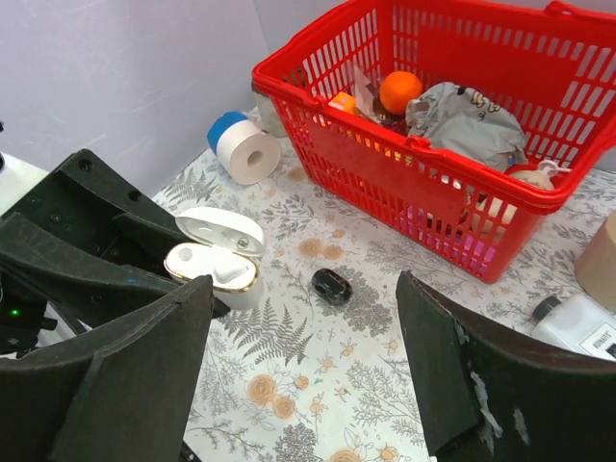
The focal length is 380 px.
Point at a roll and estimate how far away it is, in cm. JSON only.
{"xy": [246, 151], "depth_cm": 69.9}
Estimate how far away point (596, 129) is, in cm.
53.5
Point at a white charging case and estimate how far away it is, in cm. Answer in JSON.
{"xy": [229, 240], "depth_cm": 20.3}
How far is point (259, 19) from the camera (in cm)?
88.5
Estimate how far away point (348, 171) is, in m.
0.579
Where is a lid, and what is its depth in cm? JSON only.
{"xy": [213, 226], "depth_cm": 19.7}
